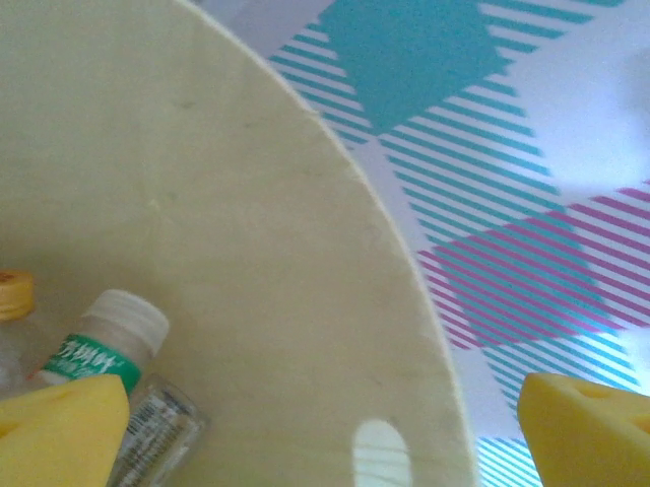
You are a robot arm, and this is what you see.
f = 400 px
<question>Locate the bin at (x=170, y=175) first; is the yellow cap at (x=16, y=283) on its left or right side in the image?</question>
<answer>left</answer>
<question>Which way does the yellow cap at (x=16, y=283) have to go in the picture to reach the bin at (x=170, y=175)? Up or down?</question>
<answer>up</answer>
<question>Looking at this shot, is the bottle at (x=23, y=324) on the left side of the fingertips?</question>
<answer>Yes.</answer>
